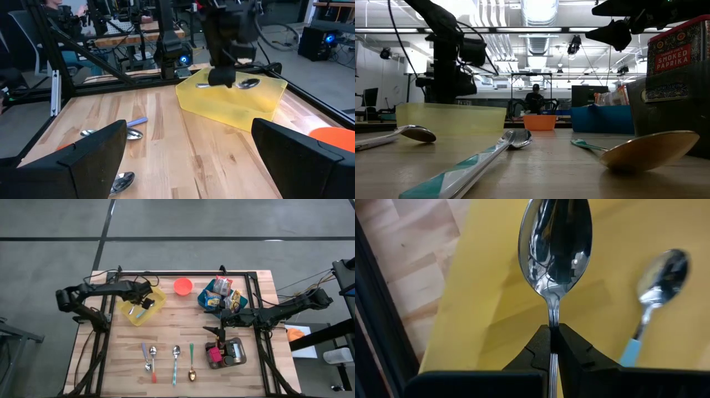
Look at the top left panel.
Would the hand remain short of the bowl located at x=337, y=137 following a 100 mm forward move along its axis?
Yes

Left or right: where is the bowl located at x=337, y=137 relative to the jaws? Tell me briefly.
Right, as far as I can tell.

